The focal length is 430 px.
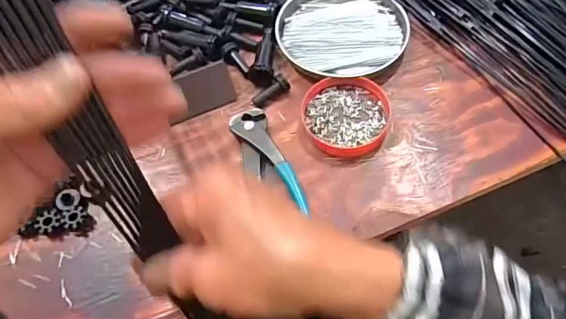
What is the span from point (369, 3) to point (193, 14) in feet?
0.63

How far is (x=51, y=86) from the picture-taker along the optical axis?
0.661 feet

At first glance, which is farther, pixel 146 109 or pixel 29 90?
pixel 146 109

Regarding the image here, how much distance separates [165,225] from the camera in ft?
0.82

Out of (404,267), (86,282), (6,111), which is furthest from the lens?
(86,282)

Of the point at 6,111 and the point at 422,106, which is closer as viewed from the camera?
the point at 6,111

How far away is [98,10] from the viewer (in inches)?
8.32

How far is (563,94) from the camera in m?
0.39

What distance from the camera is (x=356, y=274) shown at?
0.21 metres

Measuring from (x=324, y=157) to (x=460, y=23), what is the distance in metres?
0.21

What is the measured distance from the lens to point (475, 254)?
21.2 centimetres

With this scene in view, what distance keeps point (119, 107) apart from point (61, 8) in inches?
1.93

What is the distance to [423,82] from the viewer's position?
1.364 feet

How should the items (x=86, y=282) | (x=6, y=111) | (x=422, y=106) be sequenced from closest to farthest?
1. (x=6, y=111)
2. (x=86, y=282)
3. (x=422, y=106)

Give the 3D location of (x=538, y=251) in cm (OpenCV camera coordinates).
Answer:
(65.4, 23.6, 103.7)

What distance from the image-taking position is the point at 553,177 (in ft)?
3.40

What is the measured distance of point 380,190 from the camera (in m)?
0.36

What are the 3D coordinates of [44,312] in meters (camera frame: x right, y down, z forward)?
(-0.176, 0.114, 0.351)

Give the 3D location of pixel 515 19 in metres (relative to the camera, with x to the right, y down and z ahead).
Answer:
(0.242, -0.145, 0.421)

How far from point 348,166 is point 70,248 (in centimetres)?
23.5

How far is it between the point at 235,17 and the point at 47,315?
315 mm

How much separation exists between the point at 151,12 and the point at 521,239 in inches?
40.26
